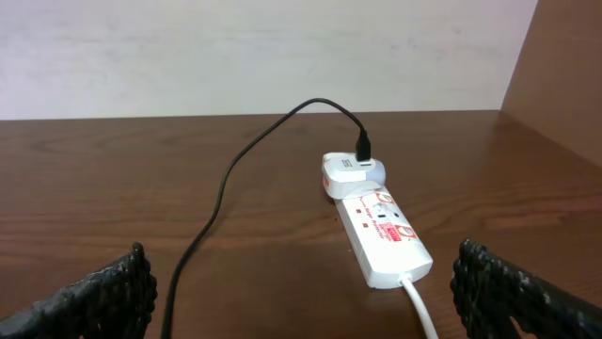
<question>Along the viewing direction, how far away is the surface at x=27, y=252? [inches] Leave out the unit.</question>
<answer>11.7</answer>
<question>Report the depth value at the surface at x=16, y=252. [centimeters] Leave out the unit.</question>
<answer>29.7</answer>
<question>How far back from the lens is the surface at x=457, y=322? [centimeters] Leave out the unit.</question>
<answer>24.6</answer>
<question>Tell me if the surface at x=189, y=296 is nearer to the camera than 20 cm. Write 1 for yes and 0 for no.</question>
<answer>0</answer>
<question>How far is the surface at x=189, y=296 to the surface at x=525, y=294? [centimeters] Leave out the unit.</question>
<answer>25.5</answer>
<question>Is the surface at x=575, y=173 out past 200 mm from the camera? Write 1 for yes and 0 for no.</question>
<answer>1</answer>
